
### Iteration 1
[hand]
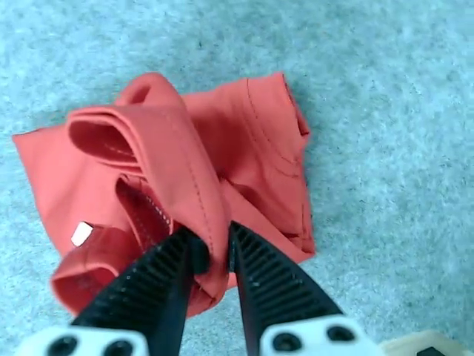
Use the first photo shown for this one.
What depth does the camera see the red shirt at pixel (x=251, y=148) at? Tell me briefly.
I'd estimate 219 mm.


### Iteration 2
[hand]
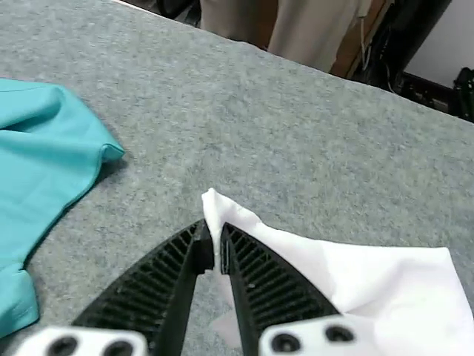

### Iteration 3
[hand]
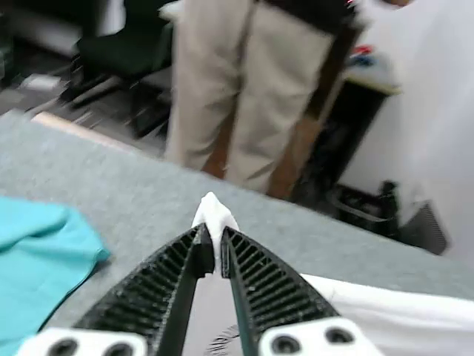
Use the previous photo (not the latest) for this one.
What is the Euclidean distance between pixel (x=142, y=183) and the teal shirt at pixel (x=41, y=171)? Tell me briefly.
They're about 83 mm apart.

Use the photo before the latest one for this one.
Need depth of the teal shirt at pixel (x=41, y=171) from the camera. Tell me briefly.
Maybe 286 mm.

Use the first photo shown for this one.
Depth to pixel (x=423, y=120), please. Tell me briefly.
Its depth is about 226 mm.

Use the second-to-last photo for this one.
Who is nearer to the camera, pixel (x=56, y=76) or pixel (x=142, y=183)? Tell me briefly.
The nearer one is pixel (x=142, y=183).

